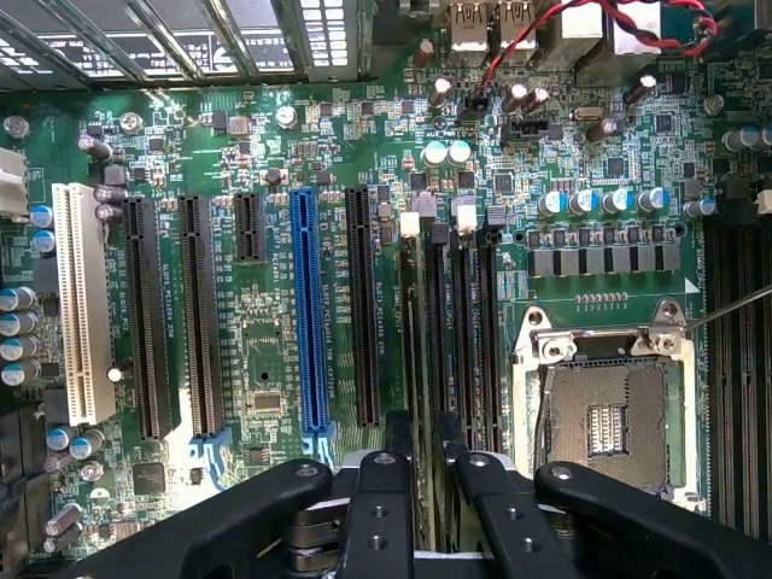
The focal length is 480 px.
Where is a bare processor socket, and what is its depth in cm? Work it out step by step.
Location: (603, 422)
Opposite edges: (513, 408), (694, 402)
Apparent size = √((694 − 513)² + (408 − 402)²) = 181 px
Physical size ≈ 7.7 cm
Distance = focal length × physical size ÷ apparent size = 480 × 7.7 ÷ 181 = 20.4 cm
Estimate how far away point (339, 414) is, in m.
0.188
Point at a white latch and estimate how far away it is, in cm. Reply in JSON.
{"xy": [410, 224], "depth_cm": 17.0}
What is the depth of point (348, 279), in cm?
18.6
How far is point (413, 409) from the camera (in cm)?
18.5
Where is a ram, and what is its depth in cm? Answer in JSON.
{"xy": [422, 338], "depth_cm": 18.4}
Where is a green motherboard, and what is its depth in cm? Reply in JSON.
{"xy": [272, 351], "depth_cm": 18.6}
